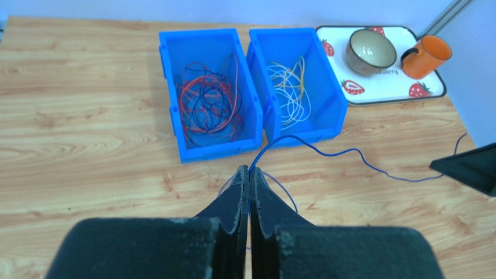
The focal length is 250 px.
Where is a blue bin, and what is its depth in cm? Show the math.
Location: (205, 46)
Edges: (202, 30), (223, 156)
Apparent size = √((223 − 202)² + (156 − 30)²) = 128 px
Actual size ≈ 25.1 cm
Distance = focal length × actual size ÷ apparent size = 250 × 25.1 ÷ 128 = 49.0 cm
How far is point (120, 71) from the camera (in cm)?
54.9
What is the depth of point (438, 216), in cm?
55.1
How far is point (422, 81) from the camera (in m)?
0.716
